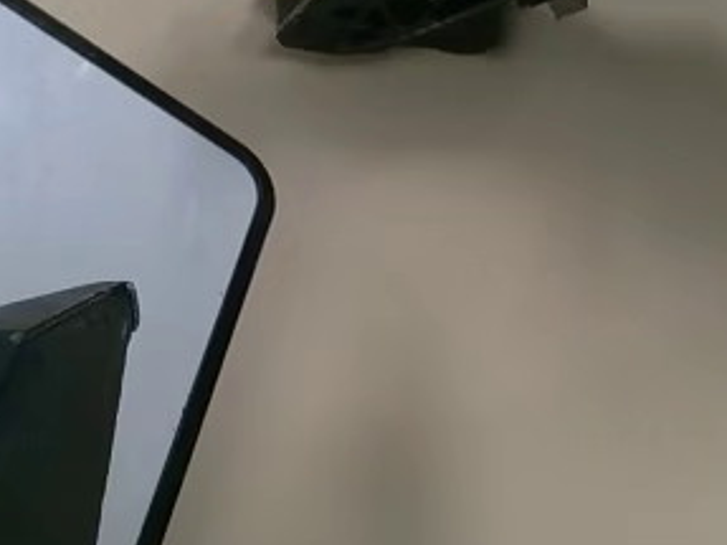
Seen from the camera, pixel (31, 148) lies at a depth of 8.9 inches.
Between pixel (173, 64) and pixel (312, 69), the distance is 1.8 inches.
The estimated depth of pixel (173, 64) from the camera is 12.9 inches.
In camera coordinates, pixel (388, 57) has a depth of 13.2 inches.
The z-distance from the camera to pixel (117, 216) is 9.4 inches.
Looking at pixel (92, 307) and pixel (312, 69), the one further back is pixel (312, 69).
Relative to the camera, pixel (376, 54) sits at a depth of 13.2 inches.
